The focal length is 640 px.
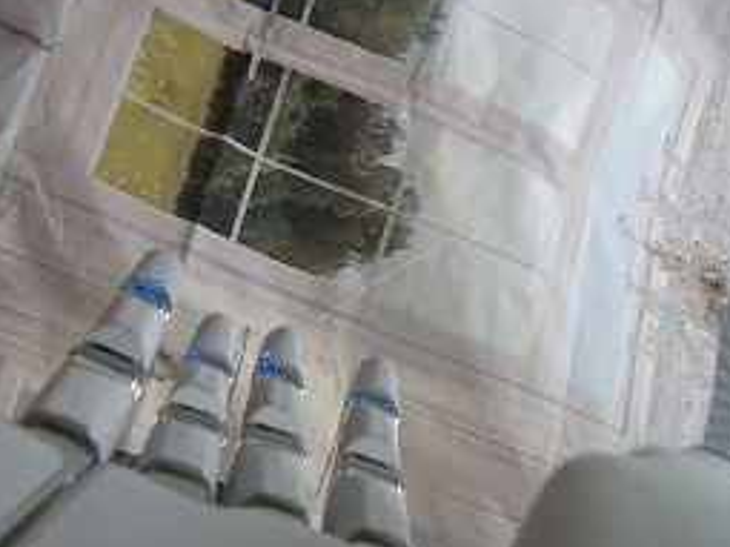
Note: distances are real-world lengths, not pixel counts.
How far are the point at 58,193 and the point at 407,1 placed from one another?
1.147 feet

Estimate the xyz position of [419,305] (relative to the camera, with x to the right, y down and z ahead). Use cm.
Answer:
(4.8, 3.0, 59.3)

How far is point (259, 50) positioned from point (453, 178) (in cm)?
20.5

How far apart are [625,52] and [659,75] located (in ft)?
0.200

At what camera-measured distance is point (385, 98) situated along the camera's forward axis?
60.4cm

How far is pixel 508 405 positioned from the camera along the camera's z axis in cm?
60.0

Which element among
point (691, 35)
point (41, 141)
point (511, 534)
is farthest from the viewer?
point (691, 35)

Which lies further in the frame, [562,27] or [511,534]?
[562,27]

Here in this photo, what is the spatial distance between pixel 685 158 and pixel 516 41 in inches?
10.42

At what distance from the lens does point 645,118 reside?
0.731m

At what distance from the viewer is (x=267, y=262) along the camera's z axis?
22.43 inches

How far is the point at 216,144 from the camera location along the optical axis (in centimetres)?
56.8

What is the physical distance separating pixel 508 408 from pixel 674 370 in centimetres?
23.6

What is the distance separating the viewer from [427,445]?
587 millimetres

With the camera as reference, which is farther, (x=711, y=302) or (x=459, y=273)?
(x=711, y=302)

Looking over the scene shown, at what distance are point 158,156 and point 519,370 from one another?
371 mm

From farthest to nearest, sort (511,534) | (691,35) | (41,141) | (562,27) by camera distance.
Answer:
1. (691,35)
2. (562,27)
3. (511,534)
4. (41,141)

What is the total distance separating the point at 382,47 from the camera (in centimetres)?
61.2

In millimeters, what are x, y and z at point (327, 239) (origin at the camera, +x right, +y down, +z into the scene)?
(-36, -26, 587)

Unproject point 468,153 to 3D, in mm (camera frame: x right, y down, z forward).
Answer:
(91, -97, 612)

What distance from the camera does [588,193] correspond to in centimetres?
67.1

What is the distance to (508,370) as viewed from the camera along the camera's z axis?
60.2 centimetres
